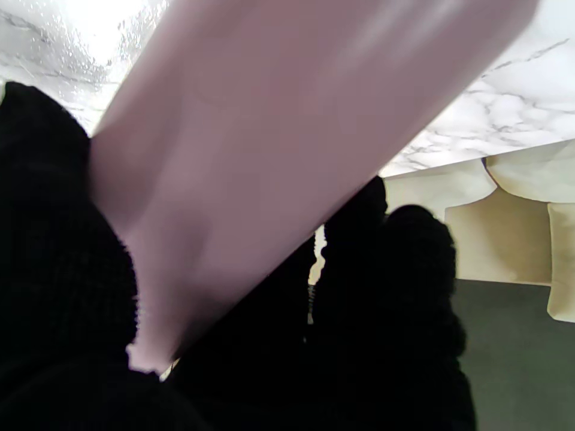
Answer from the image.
Input: In terms of depth, which comes first from the camera: the surface at (356,137) or the surface at (93,378)?
Output: The nearer one is the surface at (93,378).
Input: In terms of depth, which comes first from the camera: the pink thermos at (260,149) or the surface at (568,178)?
Output: The nearer one is the pink thermos at (260,149).
Input: In terms of depth, which comes first from the camera: the surface at (495,384) or the surface at (67,97)?
Output: The nearer one is the surface at (67,97).
Input: For this image, determine the depth of the surface at (571,361). Measure in meters.
Output: I'd estimate 0.408 m.
Input: Distance of the surface at (431,135) from camera < 0.17 m? Write 1 for yes and 0 for no.
Output: 0
Input: Say how far the surface at (431,135) is from the pink thermos at (260,149). Measure in meters.
Output: Roughly 0.315 m.
